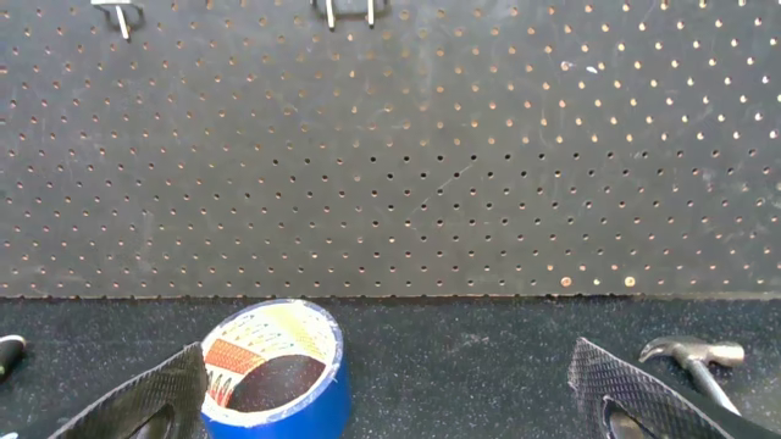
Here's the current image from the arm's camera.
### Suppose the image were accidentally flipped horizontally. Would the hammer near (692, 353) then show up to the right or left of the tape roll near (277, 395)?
left

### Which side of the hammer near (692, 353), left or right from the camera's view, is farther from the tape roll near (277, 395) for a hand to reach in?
right

